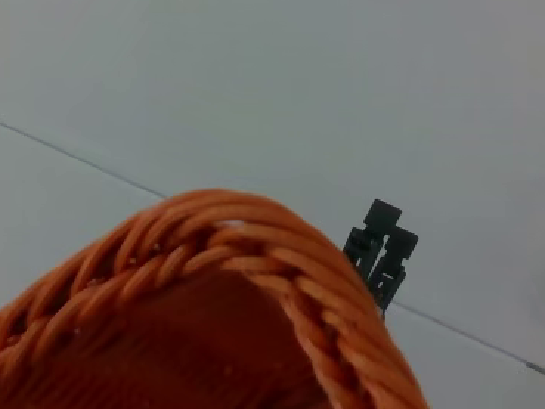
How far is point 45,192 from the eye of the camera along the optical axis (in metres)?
0.939

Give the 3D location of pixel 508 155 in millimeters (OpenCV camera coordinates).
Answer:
(172, -36, 655)

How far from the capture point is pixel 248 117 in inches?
29.33

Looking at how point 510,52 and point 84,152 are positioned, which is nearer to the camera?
point 510,52

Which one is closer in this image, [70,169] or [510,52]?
[510,52]

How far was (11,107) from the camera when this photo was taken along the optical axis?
876 millimetres

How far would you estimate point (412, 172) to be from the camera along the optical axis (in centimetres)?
70.5

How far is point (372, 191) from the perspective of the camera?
73.5 cm

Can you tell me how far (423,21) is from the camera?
2.026 ft

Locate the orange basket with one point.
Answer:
(216, 282)

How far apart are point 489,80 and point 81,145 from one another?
41.4 cm

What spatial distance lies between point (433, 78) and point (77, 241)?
478 mm

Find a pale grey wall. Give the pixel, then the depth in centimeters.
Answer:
(259, 0), 66.6 centimeters

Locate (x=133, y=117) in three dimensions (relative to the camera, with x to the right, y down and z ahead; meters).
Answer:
(-0.126, -0.079, 0.807)

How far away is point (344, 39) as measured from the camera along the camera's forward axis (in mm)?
655

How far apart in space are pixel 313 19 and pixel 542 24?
164 mm

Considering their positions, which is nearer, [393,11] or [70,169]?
[393,11]

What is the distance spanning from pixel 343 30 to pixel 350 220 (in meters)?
0.183

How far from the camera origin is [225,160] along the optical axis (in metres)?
0.789
